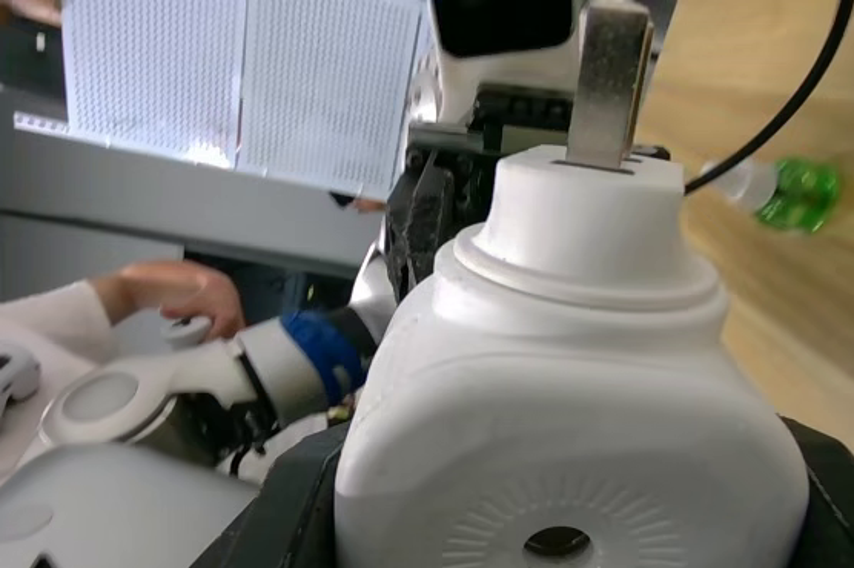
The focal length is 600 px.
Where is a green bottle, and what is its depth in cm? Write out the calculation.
Location: (793, 192)
Opposite edges: (714, 185), (836, 199)
Apparent size = sqrt((836 - 714)^2 + (199 - 185)^2) = 123 px
Actual size: about 7.0 cm
Depth = focal length * actual size / apparent size = 600 * 7.0 / 123 = 34.1 cm
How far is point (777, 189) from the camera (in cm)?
35.6
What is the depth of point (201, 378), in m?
0.330
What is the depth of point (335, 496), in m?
0.073
